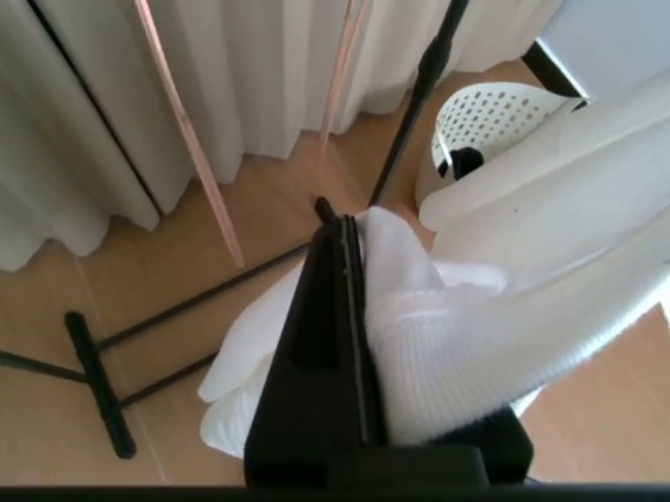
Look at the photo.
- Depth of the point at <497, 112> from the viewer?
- 134 centimeters.
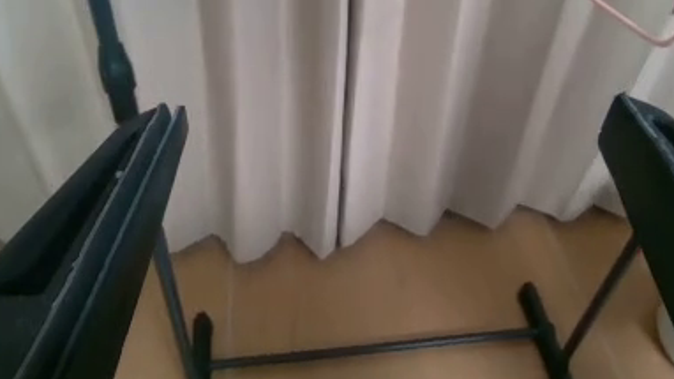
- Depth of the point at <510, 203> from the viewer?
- 147 centimeters.
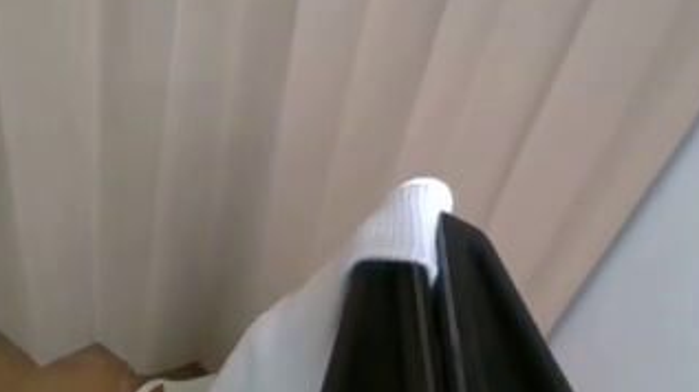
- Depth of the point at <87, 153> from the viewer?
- 120 centimeters.
